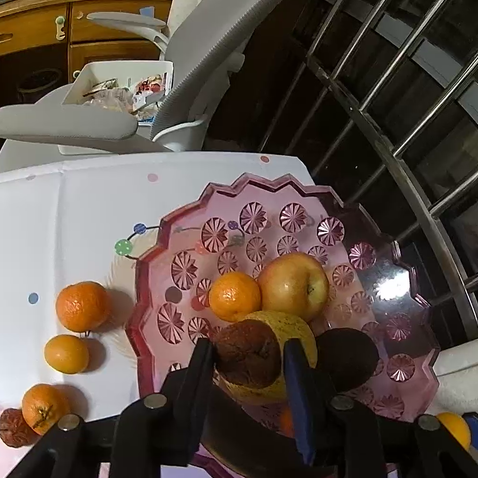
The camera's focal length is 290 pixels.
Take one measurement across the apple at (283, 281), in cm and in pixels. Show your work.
True size: about 6.2 cm
Endpoints: (259, 275), (329, 293)
Size in pixels = sqrt((329 - 259)^2 + (293 - 275)^2) = 72 px
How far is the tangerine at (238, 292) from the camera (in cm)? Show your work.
True size: about 4.1 cm
Endpoints: (210, 309), (257, 282)
Size in pixels = sqrt((257 - 210)^2 + (309 - 282)^2) = 54 px
Depth = focal length * true size / size in pixels = 290 * 4.1 / 54 = 22.0 cm
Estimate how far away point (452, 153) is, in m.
0.31
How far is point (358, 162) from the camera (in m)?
0.47
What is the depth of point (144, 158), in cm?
30.8
